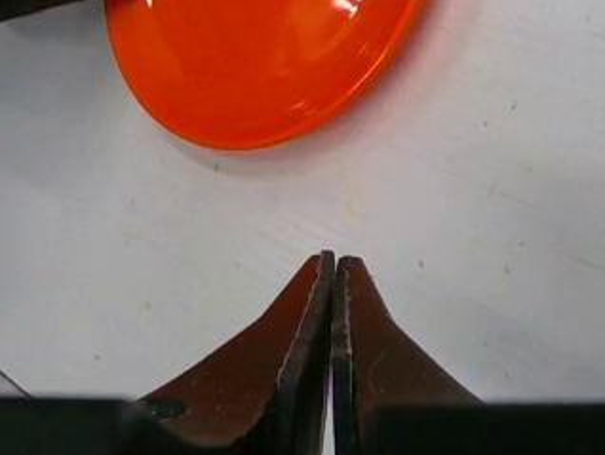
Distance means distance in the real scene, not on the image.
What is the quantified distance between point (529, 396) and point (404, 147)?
0.088 metres

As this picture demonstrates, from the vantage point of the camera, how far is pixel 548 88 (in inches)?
8.54

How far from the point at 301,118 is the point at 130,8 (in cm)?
10.2

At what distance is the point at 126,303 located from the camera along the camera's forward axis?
1.050 ft

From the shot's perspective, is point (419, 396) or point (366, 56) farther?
point (366, 56)

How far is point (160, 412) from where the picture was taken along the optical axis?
2.87 inches

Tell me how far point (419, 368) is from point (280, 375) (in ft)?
0.054

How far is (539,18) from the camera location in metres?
0.219

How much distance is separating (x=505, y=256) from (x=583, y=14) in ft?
0.249

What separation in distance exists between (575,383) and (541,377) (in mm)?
10

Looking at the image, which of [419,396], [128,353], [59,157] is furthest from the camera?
[59,157]

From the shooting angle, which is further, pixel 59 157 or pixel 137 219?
pixel 59 157

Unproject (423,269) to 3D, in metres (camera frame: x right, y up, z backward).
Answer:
(0.039, -0.013, -0.239)

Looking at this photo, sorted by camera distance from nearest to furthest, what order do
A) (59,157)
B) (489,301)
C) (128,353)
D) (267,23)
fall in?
1. (489,301)
2. (267,23)
3. (128,353)
4. (59,157)

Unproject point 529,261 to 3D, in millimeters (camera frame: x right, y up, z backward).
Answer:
(68, -10, -218)

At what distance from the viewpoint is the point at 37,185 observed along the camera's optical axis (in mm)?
360

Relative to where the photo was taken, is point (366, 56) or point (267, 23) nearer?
point (366, 56)

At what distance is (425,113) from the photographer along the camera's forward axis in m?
0.241

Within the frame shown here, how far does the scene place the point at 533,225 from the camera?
8.60 inches

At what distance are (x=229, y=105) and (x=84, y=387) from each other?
144 millimetres

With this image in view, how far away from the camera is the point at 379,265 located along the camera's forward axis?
24.9 centimetres

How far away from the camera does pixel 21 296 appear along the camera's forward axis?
0.362 metres

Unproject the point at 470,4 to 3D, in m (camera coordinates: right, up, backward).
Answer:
(0.054, 0.072, -0.233)
